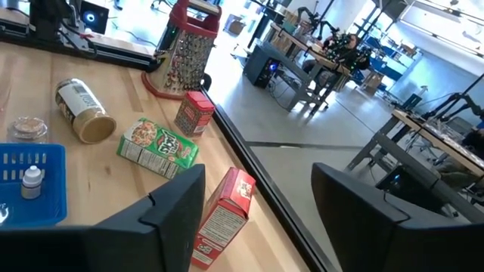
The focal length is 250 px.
For a loop over y counting down from height-1 in top-left-origin pixel coordinates, which is reached first, the small white-capped bottle located at 32,174 or the jar located at 27,128?
the small white-capped bottle
If the camera were rotated 180 degrees about its viewing axis, would the small white-capped bottle located at 32,174 appear to the left of the gripper?
no
